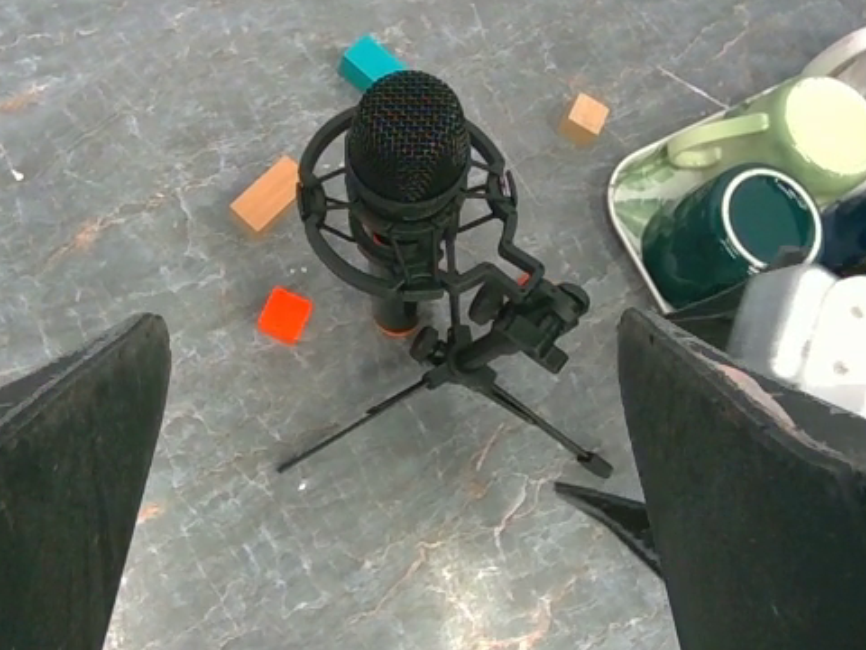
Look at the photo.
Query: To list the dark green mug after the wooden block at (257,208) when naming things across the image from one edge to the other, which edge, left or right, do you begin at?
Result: left
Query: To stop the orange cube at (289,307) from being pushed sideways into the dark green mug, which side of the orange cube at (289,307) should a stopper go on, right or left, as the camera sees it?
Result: right
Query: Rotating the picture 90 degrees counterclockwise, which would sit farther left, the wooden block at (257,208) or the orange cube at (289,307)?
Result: the wooden block
